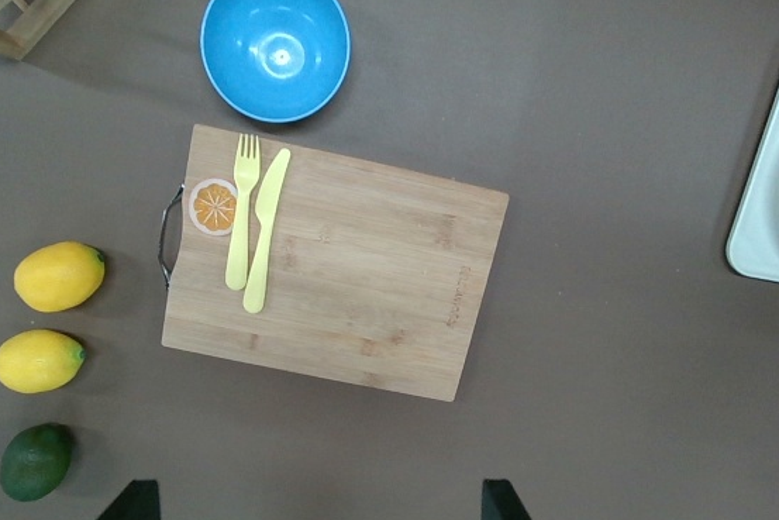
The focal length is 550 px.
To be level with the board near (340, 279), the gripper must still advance 16 inches.
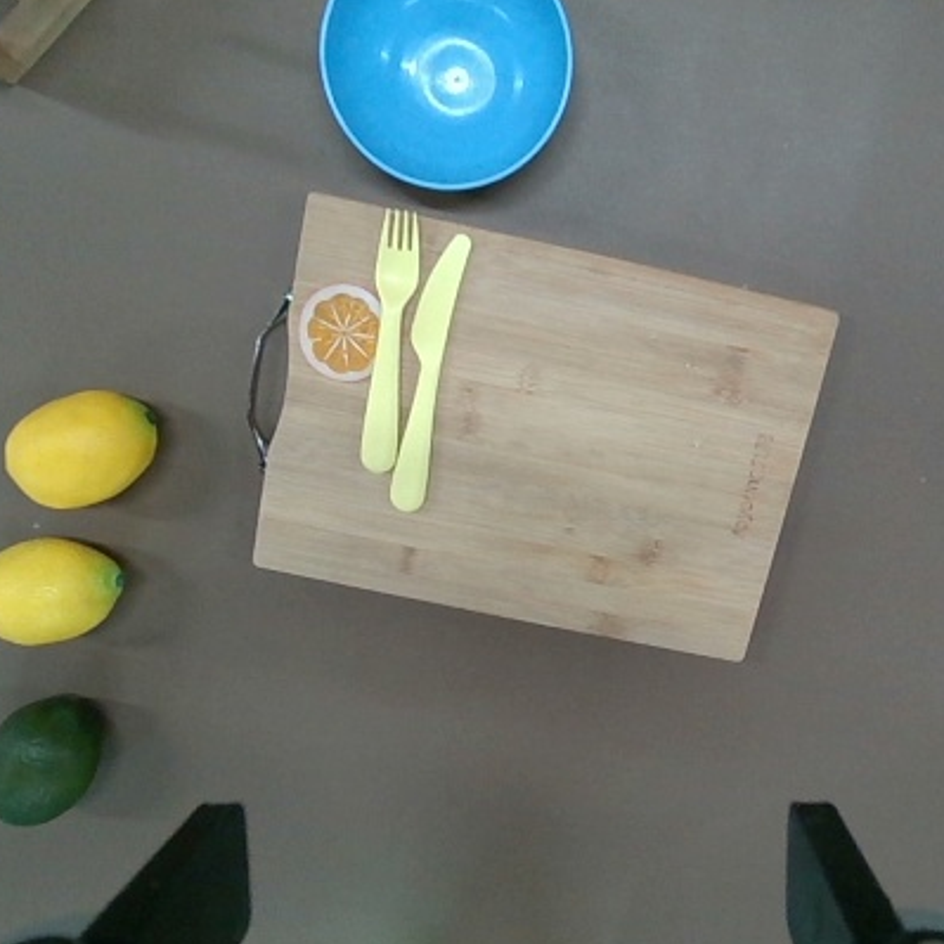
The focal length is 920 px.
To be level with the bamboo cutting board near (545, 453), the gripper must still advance 16 inches.
